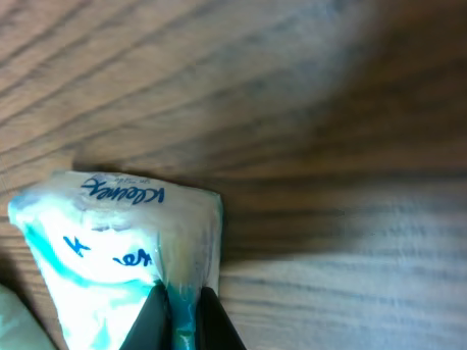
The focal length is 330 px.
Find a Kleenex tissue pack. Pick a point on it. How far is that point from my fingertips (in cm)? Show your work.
Where the fingertips would meet: at (192, 303), depth ≈ 9.5 cm
Kleenex tissue pack: at (121, 230), depth ≈ 8.1 cm
Forward = object depth - fingertip depth = 8.1 - 9.5 = -1.4 cm
Right of the fingertips ≈ -1.7 cm
Down from the fingertips ≈ -2.3 cm
Total distance = sqrt(forward^2 + right^2 + down^2) = sqrt((-1.4)^2 + (-1.7)^2 + (-2.3)^2) = 3.2 cm
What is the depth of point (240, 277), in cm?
10.0
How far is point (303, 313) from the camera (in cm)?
9.7
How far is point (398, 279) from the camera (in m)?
0.078
